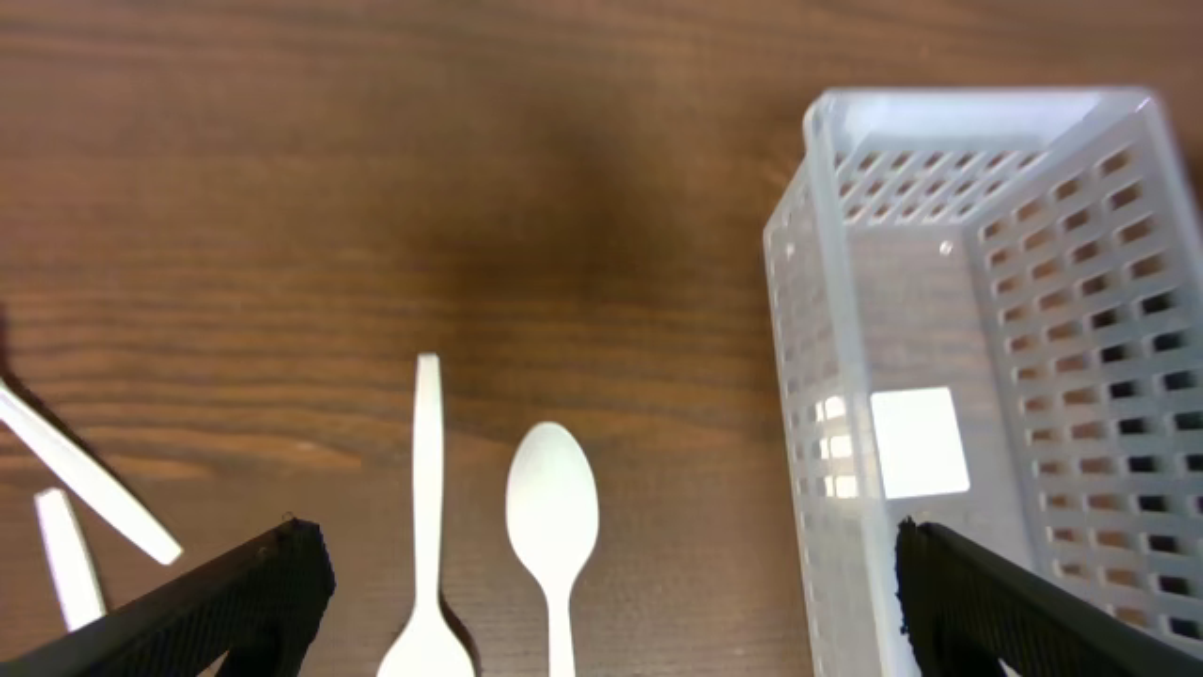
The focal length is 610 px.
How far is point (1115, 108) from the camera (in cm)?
21.7
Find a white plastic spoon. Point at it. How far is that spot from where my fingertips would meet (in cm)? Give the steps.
Where the fingertips would meet: pixel (600, 556), depth ≈ 9.5 cm
White plastic spoon: pixel (549, 489), depth ≈ 25.3 cm
Forward = object depth - fingertip depth = 25.3 - 9.5 = 15.8 cm
Right of the fingertips ≈ -2.3 cm
Down from the fingertips ≈ 2.8 cm
Total distance = √(forward² + right² + down²) = √(15.8² + (-2.3)² + 2.8²) = 16.2 cm
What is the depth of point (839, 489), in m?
0.228
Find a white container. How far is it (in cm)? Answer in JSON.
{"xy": [984, 254], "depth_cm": 29.2}
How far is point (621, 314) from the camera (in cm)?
28.0
